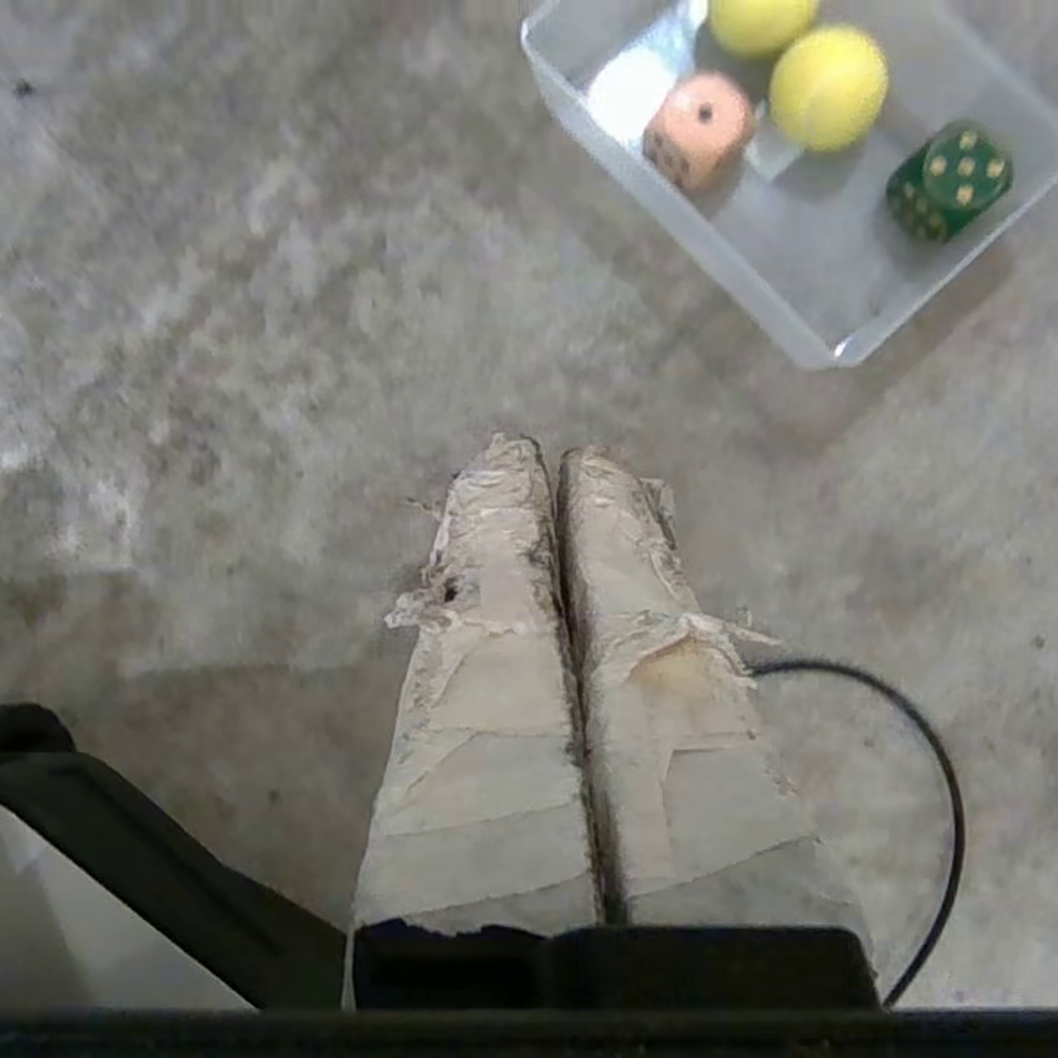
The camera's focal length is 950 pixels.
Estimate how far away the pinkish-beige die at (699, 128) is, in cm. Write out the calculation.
True size ≈ 5.5 cm
Edge pixels: (666, 98), (735, 161)
Apparent size = √((735 − 666)² + (161 − 98)²) = 93 px
Depth = focal length × true size / apparent size = 950 × 5.5 / 93 = 56.2 cm
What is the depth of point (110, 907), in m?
0.36
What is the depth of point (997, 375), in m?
0.58
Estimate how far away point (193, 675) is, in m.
0.62
